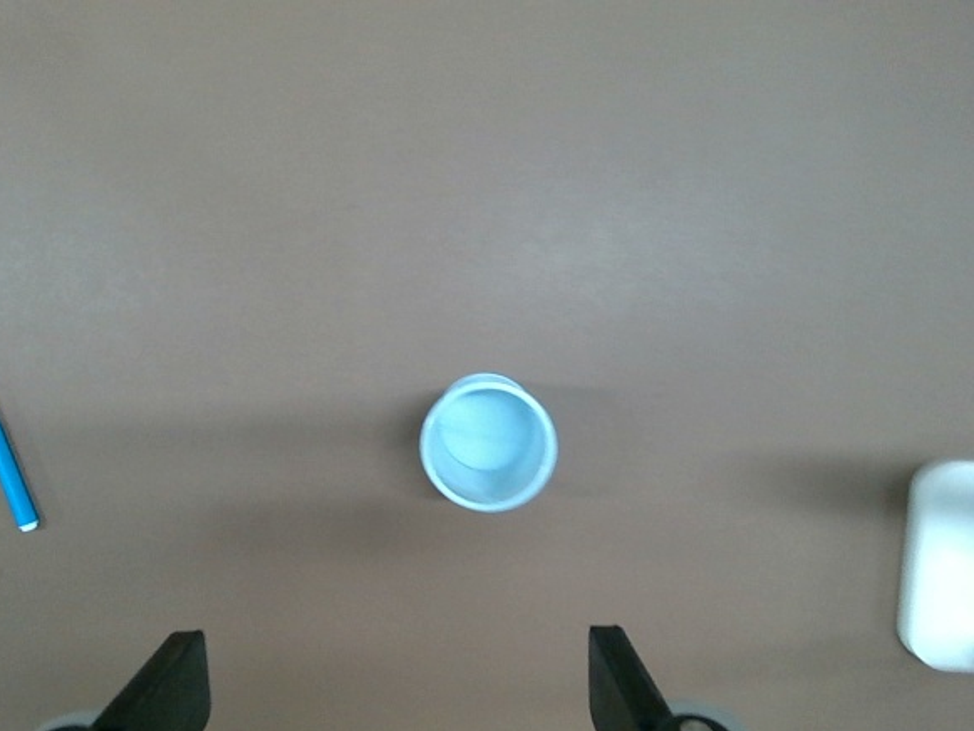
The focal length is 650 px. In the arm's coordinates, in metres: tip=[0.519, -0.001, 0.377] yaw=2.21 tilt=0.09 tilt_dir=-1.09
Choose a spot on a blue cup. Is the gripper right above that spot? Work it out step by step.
Blue cup: at (488, 443)
Going straight down, the gripper lands at: (465, 434)
Error right in the picture ≈ 0.018 m
Error up in the picture ≈ -0.007 m
Picture right, in the arm's axes = (cos(yaw), sin(yaw)) = (cos(2.21), sin(2.21)) = (-0.597, 0.803)
Picture up, in the arm's axes = (-sin(yaw), cos(yaw)) = (-0.803, -0.597)
Move = error right × picture right + error up × picture up = 0.018 × (-0.597, 0.803) + (-0.007) × (-0.803, -0.597) = (-0.005, 0.019) m
Goal = tip + move = (0.519, -0.001) + (-0.005, 0.019) = (0.514, 0.018) m
Distance to move = √((-0.005)² + 0.019²) = 0.01965 m
Lined up (within 0.02 m)? 0.01965 < 0.02, so yes
